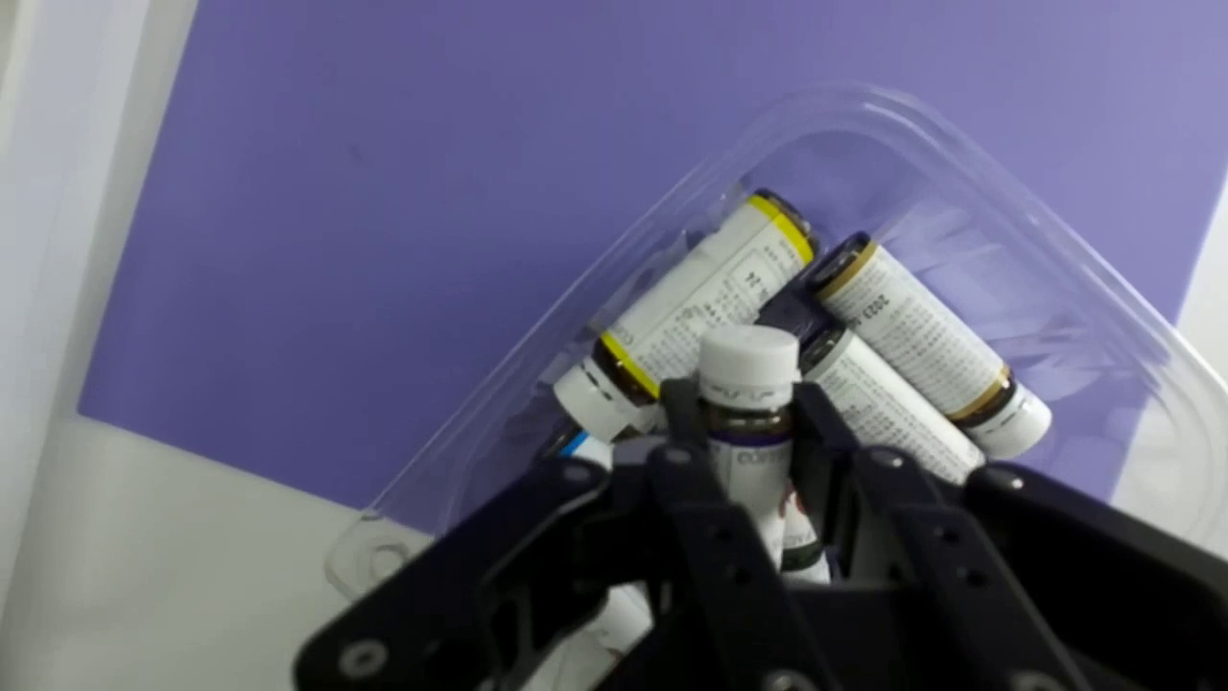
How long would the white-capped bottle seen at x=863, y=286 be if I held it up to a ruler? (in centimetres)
around 8.2 centimeters
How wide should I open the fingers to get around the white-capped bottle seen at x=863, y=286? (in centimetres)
around 2.3 centimeters
